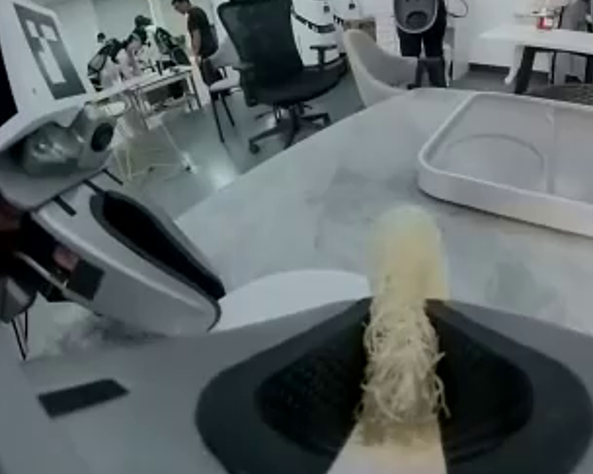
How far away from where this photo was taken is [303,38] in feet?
8.754

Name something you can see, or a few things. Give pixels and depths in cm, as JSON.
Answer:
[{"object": "plate", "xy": [291, 297], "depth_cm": 19.3}, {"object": "scrubber", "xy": [400, 328], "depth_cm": 9.2}]

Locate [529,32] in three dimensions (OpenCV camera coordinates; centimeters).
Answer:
(89.4, -79.9, 72.6)

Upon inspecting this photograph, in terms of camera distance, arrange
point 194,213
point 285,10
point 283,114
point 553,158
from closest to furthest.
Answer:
point 553,158, point 194,213, point 285,10, point 283,114

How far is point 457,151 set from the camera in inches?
9.47

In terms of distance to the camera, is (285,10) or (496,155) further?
(285,10)

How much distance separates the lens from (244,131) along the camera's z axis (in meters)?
2.395

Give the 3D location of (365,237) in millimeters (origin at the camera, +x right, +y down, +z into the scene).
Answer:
(50, 1, 217)

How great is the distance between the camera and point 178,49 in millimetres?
3164

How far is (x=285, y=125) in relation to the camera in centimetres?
203.8

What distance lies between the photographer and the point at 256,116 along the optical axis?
8.456ft

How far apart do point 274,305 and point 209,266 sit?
49mm

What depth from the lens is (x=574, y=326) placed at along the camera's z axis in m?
0.118

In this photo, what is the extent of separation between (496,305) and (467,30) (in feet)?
11.157

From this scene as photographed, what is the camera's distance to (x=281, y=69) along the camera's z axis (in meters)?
1.745

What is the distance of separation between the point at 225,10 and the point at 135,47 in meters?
2.138

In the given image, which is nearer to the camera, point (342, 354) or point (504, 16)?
point (342, 354)

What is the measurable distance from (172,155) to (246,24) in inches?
49.06
